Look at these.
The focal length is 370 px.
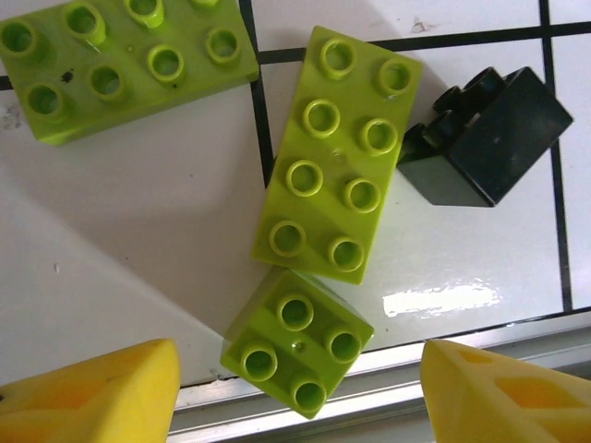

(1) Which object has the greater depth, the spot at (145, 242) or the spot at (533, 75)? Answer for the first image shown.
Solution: The spot at (145, 242)
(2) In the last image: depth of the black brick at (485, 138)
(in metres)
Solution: 0.090 meters
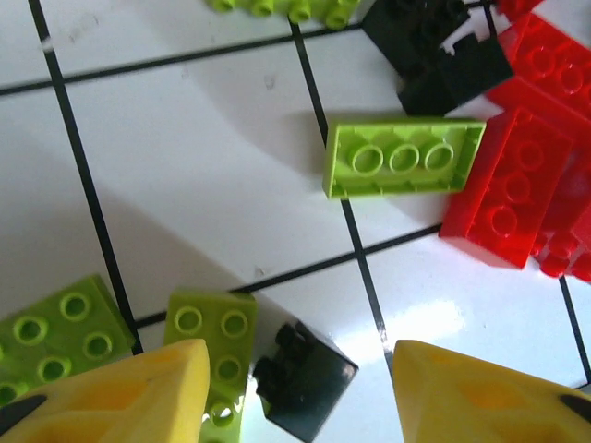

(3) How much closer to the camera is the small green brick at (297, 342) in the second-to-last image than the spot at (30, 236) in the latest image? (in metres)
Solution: 0.040 meters
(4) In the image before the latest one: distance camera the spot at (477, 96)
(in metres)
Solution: 0.097 meters
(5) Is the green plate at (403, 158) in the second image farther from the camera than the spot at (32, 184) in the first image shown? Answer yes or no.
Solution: Yes
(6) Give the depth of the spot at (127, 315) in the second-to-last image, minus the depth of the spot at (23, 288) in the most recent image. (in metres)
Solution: -0.025 meters
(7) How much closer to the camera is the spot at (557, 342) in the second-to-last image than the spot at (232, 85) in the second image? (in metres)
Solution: 0.024 meters
